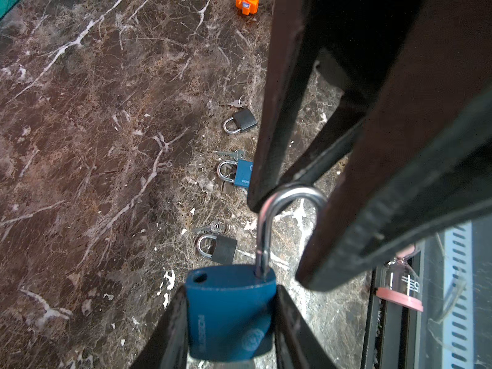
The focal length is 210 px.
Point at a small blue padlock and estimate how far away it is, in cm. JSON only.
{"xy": [244, 165], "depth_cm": 29.9}
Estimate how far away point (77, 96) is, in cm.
33.4
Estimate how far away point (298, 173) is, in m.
0.087
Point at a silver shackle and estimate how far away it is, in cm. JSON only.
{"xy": [289, 192], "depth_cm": 8.2}
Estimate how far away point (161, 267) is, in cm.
26.7
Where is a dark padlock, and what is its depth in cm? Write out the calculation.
Location: (225, 245)
Edge pixels: (197, 243), (234, 252)
Size in the image = √((234 - 197)² + (252 - 243)²) = 38 px
Actual size ≈ 5.2 cm
Depth = focal length · actual size / size in the image = 210 · 5.2 / 38 = 28.7 cm
